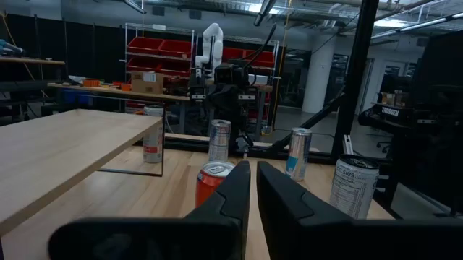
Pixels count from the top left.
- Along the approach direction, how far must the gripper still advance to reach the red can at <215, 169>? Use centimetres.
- Around 20.8 centimetres forward.
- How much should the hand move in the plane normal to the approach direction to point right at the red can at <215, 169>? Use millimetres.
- Aligning the claw with the red can at <215, 169> in the end effector's frame takes 36 millimetres left and 113 millimetres down.
